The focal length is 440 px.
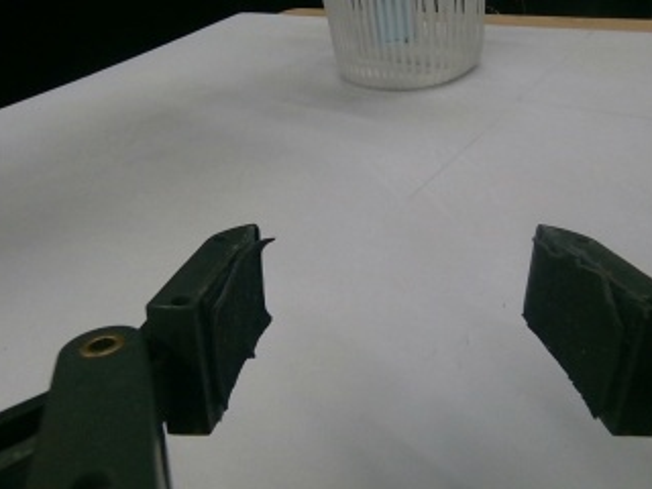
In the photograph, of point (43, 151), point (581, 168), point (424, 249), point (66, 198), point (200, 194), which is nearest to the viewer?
point (424, 249)

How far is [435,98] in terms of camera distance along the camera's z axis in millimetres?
322

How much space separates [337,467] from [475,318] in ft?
0.247

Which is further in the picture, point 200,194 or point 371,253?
point 200,194

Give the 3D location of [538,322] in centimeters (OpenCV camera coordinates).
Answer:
(4.8, 1.8, 9.5)

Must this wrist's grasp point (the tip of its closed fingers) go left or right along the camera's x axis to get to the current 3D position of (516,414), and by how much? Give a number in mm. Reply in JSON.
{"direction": "right", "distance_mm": 44}

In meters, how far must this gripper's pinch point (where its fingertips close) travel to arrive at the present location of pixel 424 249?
0.098

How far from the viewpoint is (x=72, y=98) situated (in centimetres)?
48.8

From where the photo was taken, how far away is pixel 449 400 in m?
0.148

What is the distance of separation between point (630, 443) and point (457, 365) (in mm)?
56

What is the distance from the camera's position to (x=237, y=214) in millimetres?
259

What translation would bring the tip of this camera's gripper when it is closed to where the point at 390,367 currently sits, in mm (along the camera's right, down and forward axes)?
(6, 39, 51)

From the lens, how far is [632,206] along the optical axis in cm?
19.6

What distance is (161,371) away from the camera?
70mm

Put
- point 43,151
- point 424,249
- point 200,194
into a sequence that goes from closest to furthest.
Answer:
point 424,249 < point 200,194 < point 43,151

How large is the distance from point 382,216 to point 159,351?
0.171m

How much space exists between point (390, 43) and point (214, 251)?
28.3 cm

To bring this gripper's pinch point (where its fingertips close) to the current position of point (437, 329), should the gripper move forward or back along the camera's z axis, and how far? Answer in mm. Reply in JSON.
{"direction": "forward", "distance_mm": 59}

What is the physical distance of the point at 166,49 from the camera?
22.60 inches

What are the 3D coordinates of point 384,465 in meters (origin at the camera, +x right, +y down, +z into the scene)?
(0.018, 0.069, 0.137)

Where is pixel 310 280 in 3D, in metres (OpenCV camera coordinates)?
(-0.006, 0.016, 0.206)

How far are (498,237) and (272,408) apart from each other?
124mm

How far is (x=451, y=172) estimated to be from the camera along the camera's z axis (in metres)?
0.248

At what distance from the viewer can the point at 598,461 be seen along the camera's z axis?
123mm

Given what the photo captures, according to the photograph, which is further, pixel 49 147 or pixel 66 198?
pixel 49 147

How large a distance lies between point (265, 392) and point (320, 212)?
0.355 ft

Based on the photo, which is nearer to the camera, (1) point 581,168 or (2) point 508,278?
(2) point 508,278
